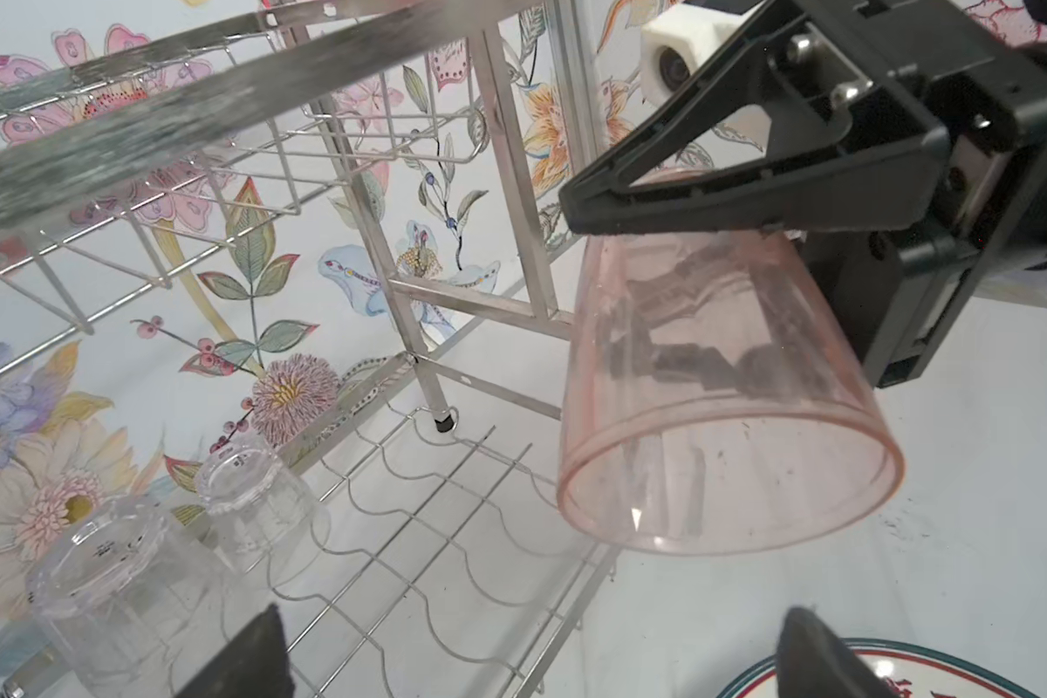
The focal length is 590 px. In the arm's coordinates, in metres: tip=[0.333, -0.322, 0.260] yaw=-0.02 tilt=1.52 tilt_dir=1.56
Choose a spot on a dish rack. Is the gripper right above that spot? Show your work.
Dish rack: pixel (434, 589)
Spot straight below the gripper: below the picture
Offset right in the picture ~ -0.116 m
Offset up in the picture ~ 0.207 m
Picture right, in the arm's axes = (cos(yaw), sin(yaw)) = (cos(-0.02), sin(-0.02)) = (1.000, -0.020)
Picture up, in the arm's axes = (-sin(yaw), cos(yaw)) = (0.020, 1.000)
Move = offset right * picture right + offset up * picture up = -0.116 * (1.000, -0.020) + 0.207 * (0.020, 1.000) = (-0.112, 0.209) m
New position = tip + move = (0.333, -0.322) + (-0.112, 0.209) = (0.221, -0.113) m
Distance to move = sqrt((-0.112)**2 + 0.209**2) = 0.237 m
Lined up (within 0.02 m)? 0.237 >= 0.02, so no
